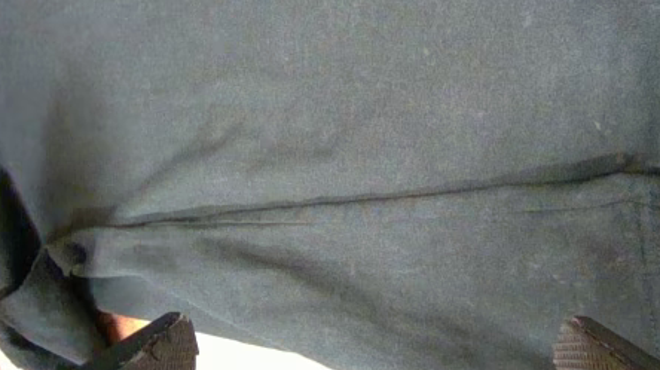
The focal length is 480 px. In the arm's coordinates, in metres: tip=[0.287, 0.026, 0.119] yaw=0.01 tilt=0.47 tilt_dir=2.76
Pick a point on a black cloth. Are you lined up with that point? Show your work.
Black cloth: pixel (364, 127)
Spot straight below the gripper: (504, 177)
Error right in the picture ≈ -0.068 m
Error up in the picture ≈ 0.017 m
Picture right, in the arm's axes = (cos(yaw), sin(yaw)) = (cos(0.01), sin(0.01)) = (1.000, 0.010)
Picture up, in the arm's axes = (-sin(yaw), cos(yaw)) = (-0.010, 1.000)
Move = error right × picture right + error up × picture up = -0.068 × (1.000, 0.010) + 0.017 × (-0.010, 1.000) = (-0.068, 0.016) m
Goal = tip + move = (0.287, 0.026) + (-0.068, 0.016) = (0.219, 0.042) m
Length of the move = √((-0.068)² + 0.016²) = 0.070 m
Lined up (within 0.02 m)? 0.070 ≥ 0.02, so no
